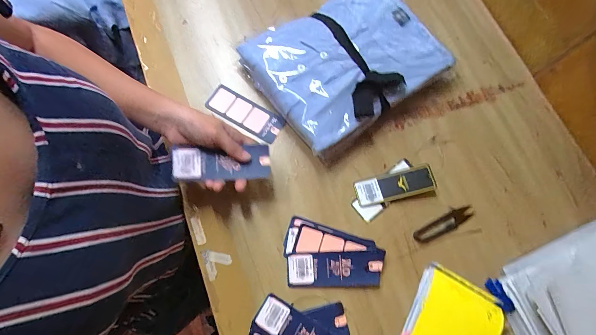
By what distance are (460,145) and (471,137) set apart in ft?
0.074

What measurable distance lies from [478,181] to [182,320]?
21.65 inches

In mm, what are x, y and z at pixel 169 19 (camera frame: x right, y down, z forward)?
(-213, -245, 487)

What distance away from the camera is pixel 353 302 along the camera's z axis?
379 mm

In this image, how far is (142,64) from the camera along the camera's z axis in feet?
1.514

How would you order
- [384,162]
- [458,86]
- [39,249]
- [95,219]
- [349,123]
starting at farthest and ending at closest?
[458,86] > [384,162] > [349,123] > [95,219] > [39,249]

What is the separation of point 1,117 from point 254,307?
310mm

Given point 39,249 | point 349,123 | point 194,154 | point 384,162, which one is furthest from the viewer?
point 384,162

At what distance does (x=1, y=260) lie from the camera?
162 millimetres

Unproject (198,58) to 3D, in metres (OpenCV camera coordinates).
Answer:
(-0.159, -0.175, 0.469)

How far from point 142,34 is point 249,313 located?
449 millimetres

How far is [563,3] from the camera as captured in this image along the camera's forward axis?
43.8 centimetres

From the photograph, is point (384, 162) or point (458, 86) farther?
point (458, 86)

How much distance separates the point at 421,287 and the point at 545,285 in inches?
5.72

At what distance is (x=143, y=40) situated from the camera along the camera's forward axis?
466 mm

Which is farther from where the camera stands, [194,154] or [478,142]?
[478,142]

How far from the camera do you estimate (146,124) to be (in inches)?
14.32

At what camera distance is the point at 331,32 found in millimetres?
435

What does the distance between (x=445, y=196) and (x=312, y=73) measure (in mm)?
262

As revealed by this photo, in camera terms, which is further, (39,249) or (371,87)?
(371,87)

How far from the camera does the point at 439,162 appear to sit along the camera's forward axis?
441 millimetres

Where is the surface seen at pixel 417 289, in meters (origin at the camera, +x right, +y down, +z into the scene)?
(0.158, 0.161, 0.388)

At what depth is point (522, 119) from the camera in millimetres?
478
